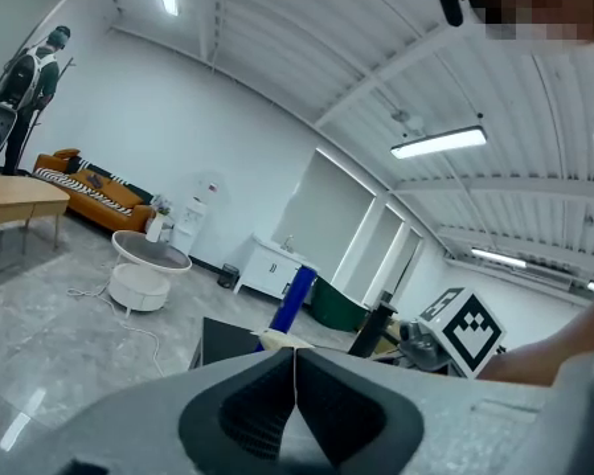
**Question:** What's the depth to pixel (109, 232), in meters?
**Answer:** 2.017 meters

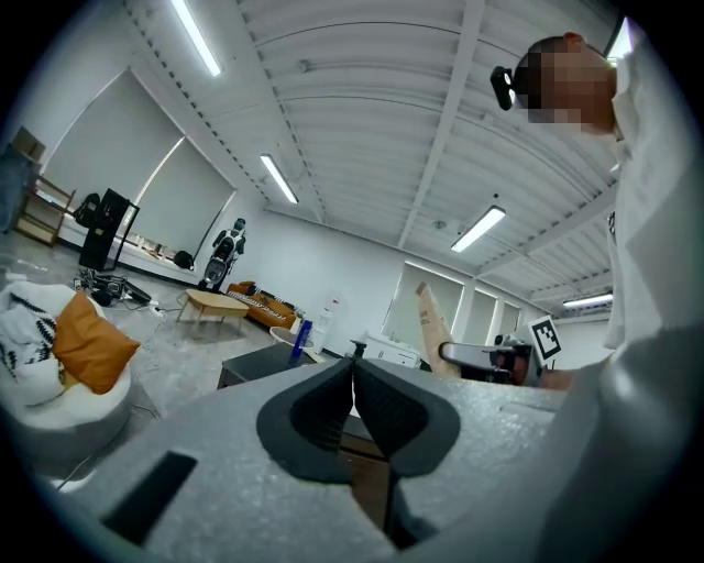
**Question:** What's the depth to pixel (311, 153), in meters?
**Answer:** 2.167 meters

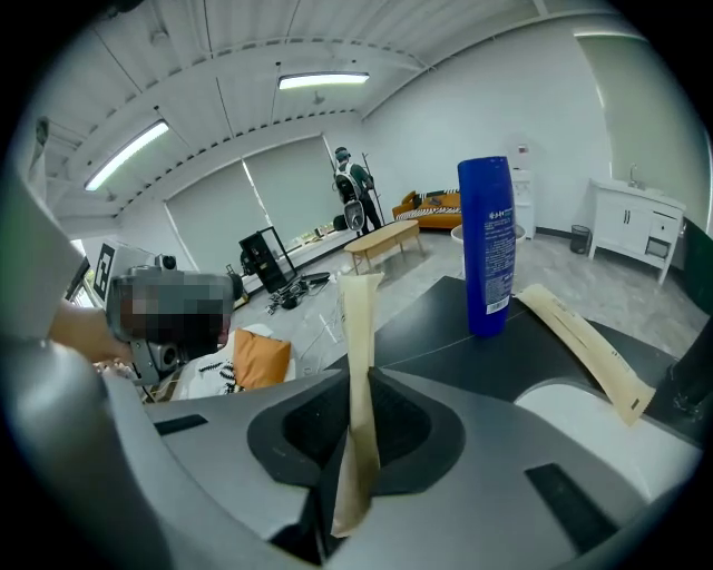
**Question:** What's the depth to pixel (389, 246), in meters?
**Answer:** 1.842 meters

